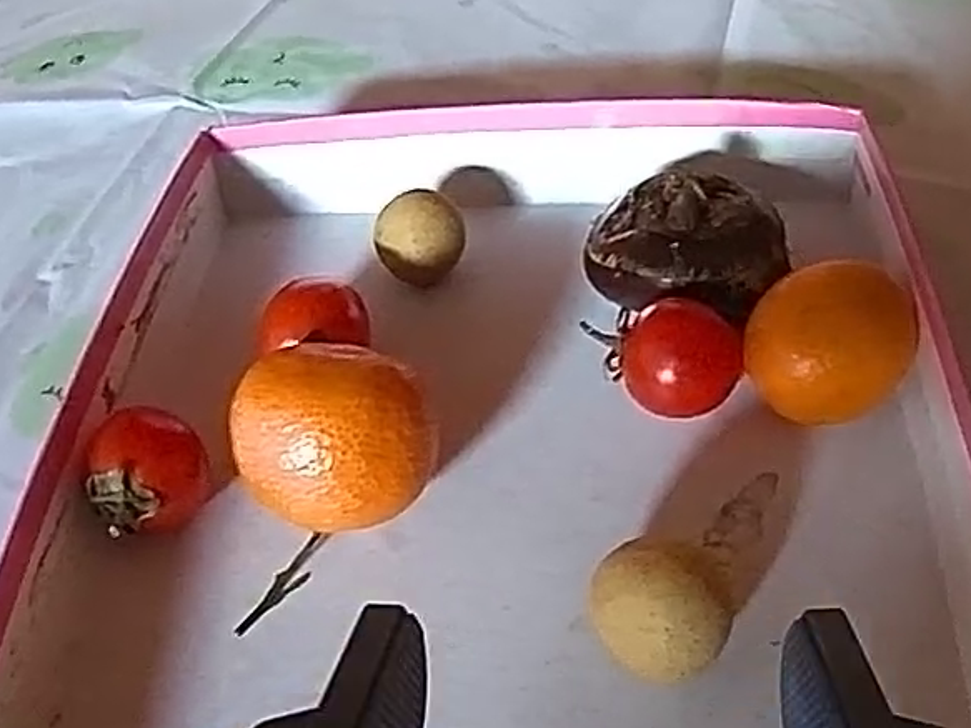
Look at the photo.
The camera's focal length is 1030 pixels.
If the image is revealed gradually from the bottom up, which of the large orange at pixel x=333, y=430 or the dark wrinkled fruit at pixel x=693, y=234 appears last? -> the dark wrinkled fruit
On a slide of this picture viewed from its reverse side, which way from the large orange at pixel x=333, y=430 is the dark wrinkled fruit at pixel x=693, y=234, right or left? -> left
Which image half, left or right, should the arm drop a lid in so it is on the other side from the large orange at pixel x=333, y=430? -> right
